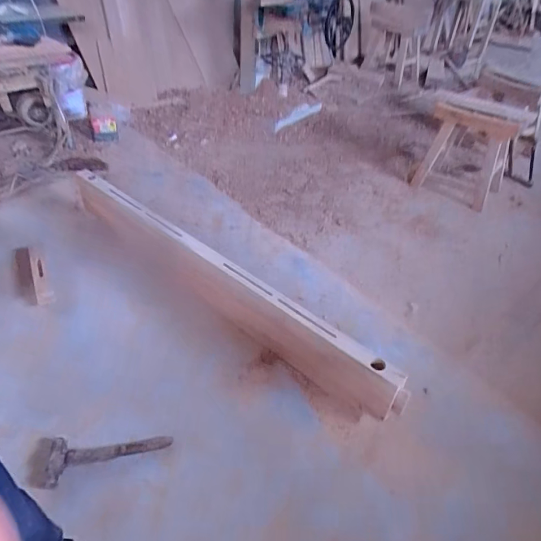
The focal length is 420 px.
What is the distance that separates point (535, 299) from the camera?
193.4 centimetres

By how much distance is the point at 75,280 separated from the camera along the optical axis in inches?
73.95

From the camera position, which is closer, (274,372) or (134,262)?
(274,372)

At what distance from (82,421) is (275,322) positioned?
2.185 feet

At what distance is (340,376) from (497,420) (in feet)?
1.602

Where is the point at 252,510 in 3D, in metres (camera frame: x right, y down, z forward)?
(-0.049, 0.641, 1.123)

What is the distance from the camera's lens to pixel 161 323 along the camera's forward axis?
1.613 metres

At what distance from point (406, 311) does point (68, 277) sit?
4.946ft

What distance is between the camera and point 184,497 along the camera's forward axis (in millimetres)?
1124

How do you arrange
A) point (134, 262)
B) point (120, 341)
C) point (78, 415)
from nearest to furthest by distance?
point (78, 415), point (120, 341), point (134, 262)

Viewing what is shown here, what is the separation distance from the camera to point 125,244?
190.1 centimetres

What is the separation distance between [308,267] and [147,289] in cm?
69.6

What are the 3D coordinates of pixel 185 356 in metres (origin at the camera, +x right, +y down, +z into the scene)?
(-0.300, 0.302, 1.483)

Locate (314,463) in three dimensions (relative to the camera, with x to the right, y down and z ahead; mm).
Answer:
(125, 554, 1202)

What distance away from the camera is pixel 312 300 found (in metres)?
1.665

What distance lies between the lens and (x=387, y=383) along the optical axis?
1167 mm

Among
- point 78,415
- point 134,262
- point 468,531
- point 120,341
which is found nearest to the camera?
point 468,531

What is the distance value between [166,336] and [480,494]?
3.647ft

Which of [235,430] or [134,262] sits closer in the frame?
[235,430]

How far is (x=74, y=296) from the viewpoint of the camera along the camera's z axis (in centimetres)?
179.4

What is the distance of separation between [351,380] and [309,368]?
0.150 meters

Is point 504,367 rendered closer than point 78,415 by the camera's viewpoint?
No

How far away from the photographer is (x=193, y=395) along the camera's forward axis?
52.68 inches
